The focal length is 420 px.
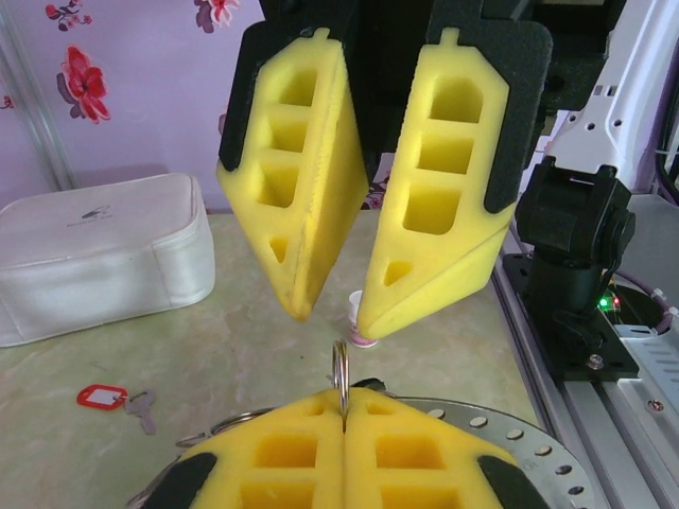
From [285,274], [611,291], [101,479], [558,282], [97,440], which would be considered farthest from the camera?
[611,291]

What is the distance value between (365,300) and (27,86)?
847mm

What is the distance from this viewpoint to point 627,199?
13.56 inches

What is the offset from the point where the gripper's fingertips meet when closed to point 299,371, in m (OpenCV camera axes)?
(-0.038, 0.078, 0.289)

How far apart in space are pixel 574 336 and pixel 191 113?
643mm

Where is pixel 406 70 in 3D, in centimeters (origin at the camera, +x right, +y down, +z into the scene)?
(2.0, -5.4, 12.2)

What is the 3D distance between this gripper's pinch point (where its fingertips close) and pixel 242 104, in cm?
7.0

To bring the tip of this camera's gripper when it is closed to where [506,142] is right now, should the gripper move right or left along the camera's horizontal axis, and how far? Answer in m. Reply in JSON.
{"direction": "right", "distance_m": 0.032}

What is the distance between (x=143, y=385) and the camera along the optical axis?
38.2cm

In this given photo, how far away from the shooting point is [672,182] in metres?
0.604

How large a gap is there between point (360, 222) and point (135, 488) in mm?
453

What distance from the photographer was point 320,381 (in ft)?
1.225

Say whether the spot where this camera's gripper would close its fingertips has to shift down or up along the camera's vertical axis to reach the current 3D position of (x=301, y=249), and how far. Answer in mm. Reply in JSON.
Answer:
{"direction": "up", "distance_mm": 31}

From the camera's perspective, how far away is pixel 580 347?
1.202 feet

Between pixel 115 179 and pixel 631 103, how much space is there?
0.785m

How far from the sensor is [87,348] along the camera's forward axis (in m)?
0.435

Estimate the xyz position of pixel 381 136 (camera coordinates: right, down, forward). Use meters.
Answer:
(0.015, -0.041, 0.146)

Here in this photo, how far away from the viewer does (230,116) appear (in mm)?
101

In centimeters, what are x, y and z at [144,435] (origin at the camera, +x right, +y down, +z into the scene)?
(-15.8, 14.7, 33.5)

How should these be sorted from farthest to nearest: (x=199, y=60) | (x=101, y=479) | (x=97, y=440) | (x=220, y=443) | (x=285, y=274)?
1. (x=199, y=60)
2. (x=97, y=440)
3. (x=101, y=479)
4. (x=285, y=274)
5. (x=220, y=443)

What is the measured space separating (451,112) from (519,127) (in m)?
0.017

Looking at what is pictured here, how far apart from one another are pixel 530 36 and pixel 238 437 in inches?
3.71

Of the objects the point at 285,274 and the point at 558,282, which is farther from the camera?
the point at 558,282

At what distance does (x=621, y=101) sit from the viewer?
1.052 feet

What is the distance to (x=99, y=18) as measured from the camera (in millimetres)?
639

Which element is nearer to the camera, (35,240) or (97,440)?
(97,440)

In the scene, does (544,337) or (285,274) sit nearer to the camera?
(285,274)
